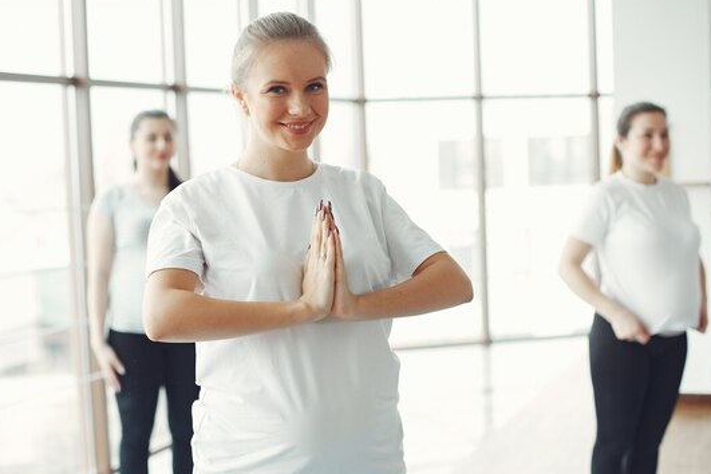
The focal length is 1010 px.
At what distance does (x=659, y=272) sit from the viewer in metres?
3.06

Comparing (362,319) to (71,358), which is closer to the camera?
(362,319)

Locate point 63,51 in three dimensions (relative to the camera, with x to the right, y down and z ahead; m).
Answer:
(-1.34, -0.85, 4.61)

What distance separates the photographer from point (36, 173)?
4503 millimetres

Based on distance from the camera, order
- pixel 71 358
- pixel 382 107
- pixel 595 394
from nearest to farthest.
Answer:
pixel 595 394
pixel 71 358
pixel 382 107

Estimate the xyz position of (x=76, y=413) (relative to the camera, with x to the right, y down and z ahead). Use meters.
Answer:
(-1.30, 0.82, 4.68)

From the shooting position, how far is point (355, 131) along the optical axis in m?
7.41

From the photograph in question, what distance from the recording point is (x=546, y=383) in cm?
635

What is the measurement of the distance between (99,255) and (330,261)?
2.13 meters

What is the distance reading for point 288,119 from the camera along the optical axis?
1583 mm

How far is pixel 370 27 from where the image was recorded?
7.47m

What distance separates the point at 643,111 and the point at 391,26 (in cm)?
455

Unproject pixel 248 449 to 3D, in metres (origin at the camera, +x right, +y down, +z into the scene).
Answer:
(-0.17, 0.33, 1.55)

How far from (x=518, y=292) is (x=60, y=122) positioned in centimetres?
428

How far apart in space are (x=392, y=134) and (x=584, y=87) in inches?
59.8

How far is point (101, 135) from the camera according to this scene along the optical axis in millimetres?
4846

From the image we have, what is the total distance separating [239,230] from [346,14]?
6.01 meters

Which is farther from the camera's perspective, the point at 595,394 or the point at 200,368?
the point at 595,394

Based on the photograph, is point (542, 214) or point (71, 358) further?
point (542, 214)

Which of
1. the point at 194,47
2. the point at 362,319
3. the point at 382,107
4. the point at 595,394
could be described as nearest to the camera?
the point at 362,319

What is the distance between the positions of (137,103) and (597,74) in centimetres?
394

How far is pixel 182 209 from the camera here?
62.4 inches

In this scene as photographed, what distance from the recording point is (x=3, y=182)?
4.29 metres
